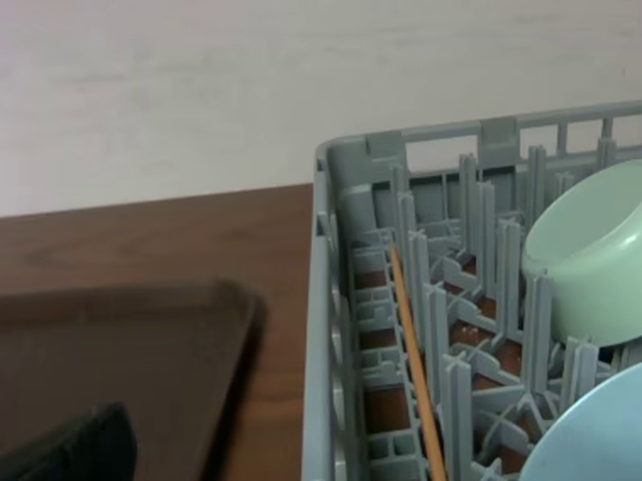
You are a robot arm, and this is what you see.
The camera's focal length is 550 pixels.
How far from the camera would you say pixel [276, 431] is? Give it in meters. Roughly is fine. Roughly 0.33 meters
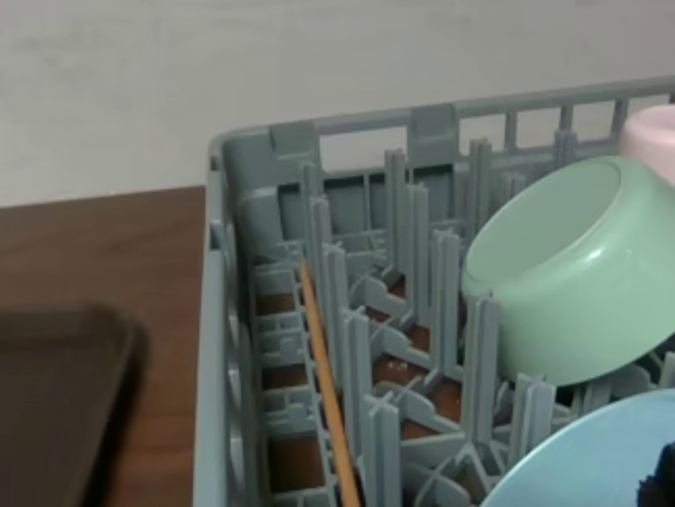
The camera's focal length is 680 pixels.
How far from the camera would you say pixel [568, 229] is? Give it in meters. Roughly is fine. Roughly 0.30 meters
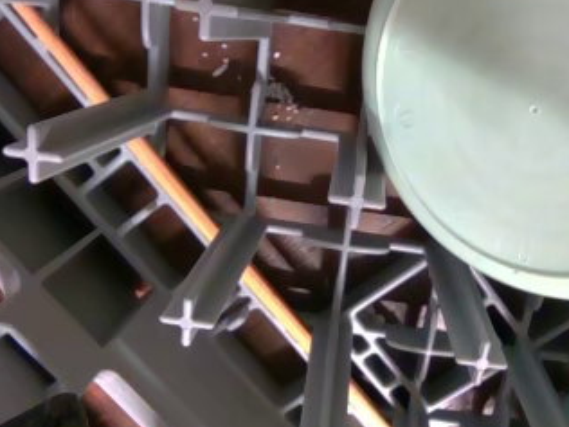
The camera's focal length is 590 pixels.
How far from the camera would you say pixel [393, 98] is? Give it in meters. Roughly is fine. Roughly 0.14 meters
